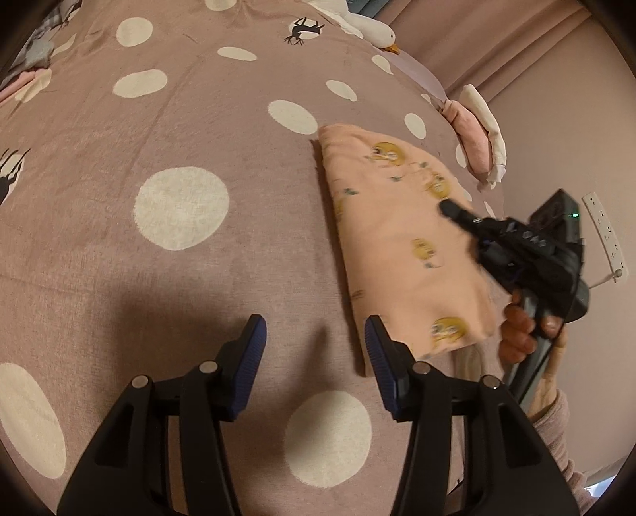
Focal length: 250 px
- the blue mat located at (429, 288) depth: not in the image
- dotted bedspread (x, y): (178, 246)
